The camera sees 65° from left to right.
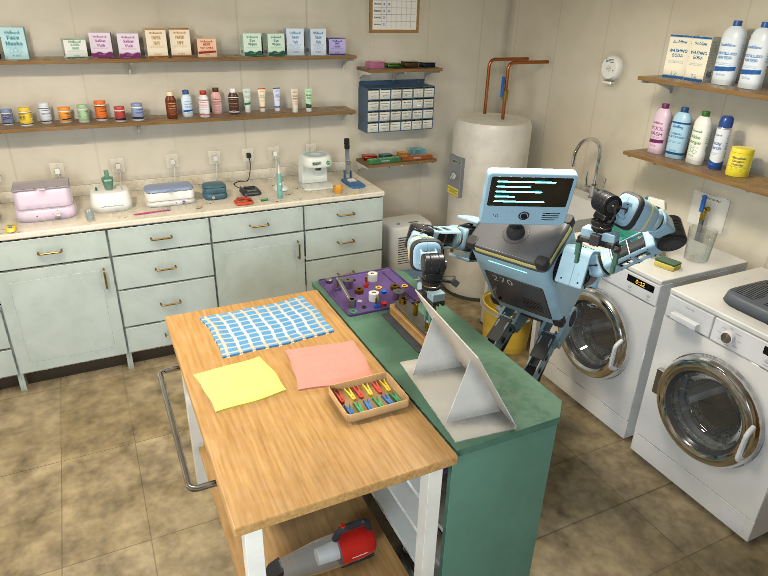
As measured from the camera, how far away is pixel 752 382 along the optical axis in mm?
2223

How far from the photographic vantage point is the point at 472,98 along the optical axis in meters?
4.180

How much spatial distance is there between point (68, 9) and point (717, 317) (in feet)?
10.701

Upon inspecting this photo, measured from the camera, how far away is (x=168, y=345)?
3395 mm

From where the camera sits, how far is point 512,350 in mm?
3574

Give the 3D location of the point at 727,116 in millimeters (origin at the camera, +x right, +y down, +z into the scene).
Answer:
(1505, -751, 2654)

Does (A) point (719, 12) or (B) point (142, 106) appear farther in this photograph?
(B) point (142, 106)

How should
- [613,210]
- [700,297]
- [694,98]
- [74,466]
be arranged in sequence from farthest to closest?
[694,98] > [74,466] > [700,297] > [613,210]

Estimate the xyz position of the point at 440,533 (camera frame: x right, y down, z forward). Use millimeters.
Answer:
(183, 794, 1959)

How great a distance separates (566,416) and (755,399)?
989mm

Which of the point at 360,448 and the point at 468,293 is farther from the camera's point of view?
the point at 468,293

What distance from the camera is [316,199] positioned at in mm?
3398

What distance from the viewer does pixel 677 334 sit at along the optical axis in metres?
2.488

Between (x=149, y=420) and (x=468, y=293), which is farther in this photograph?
(x=468, y=293)

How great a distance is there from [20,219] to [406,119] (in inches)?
88.48

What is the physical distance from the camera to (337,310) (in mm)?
2332

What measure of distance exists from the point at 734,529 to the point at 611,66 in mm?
2351

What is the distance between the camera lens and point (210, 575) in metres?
2.181

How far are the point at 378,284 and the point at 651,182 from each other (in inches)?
67.02

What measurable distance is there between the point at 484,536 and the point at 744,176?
1937 mm

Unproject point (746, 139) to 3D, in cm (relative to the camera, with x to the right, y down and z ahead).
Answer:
(163.5, -67.0, 273.3)

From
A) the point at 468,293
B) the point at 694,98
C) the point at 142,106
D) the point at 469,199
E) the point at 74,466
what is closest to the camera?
the point at 74,466

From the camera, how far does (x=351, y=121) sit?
386.3 cm
